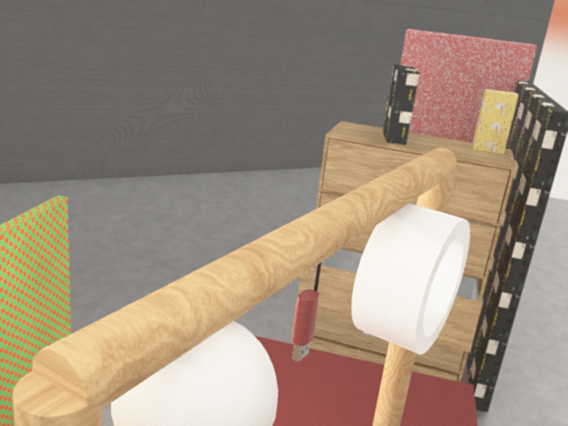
Estimate depth: the USB stick @ (304,322). (Unit: m)
0.34 m.
Which sits further from the lens, point (321,306) or point (392,347)?
Point (321,306).
How far does the camera sit from point (371,326), in m?
0.42 m.
Estimate how far the USB stick @ (304,322) lies from point (392,347) in the physical scene. (Unit: m)
0.26 m.
